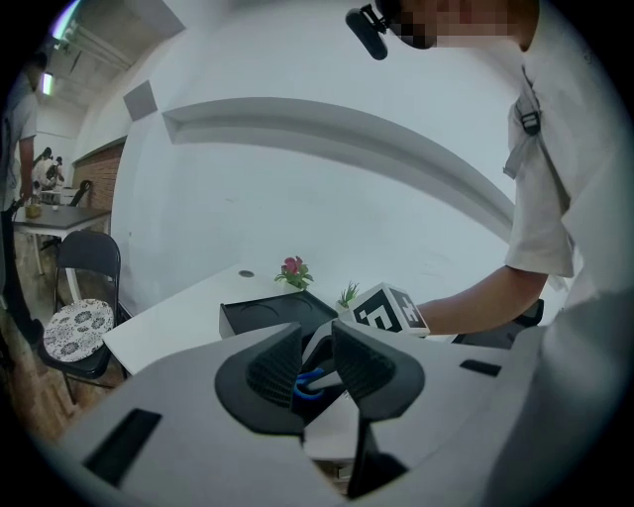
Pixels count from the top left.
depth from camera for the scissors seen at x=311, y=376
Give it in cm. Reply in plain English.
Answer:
18.9 cm.
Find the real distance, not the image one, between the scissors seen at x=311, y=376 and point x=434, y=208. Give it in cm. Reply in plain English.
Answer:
I'd say 81.9 cm.
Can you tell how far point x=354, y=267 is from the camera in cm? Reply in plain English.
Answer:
About 67.9 cm from the camera.
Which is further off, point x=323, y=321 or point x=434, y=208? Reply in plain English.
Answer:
Point x=434, y=208 lies farther out.
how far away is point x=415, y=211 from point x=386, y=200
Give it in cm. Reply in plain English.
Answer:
15.4 cm
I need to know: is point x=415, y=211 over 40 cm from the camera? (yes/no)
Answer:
Yes.
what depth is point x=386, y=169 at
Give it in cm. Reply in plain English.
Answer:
Around 59.0 cm.
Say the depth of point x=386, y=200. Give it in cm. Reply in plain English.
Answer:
It's roughly 61.5 cm from the lens.
